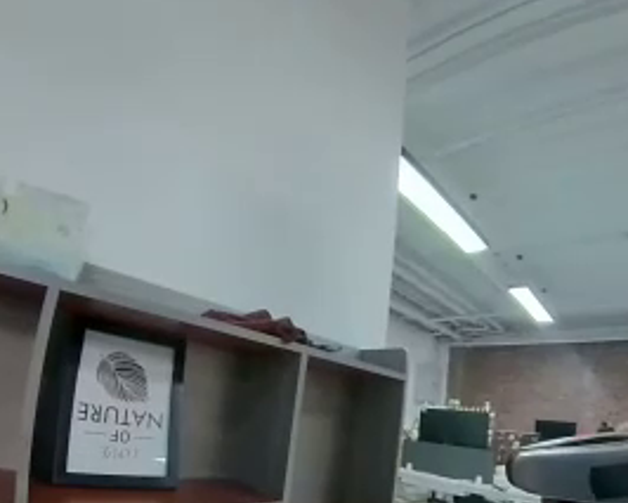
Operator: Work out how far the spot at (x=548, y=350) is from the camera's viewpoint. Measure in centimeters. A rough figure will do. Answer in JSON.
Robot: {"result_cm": 391}
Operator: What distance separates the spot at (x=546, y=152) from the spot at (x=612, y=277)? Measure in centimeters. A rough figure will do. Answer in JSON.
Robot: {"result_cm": 210}
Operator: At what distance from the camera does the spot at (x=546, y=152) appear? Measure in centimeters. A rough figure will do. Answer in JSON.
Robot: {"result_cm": 204}
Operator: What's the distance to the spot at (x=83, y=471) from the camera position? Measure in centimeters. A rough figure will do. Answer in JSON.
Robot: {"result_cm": 31}
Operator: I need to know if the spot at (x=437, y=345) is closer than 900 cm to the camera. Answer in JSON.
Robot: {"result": true}
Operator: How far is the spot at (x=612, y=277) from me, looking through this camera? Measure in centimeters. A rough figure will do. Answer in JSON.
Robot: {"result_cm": 306}
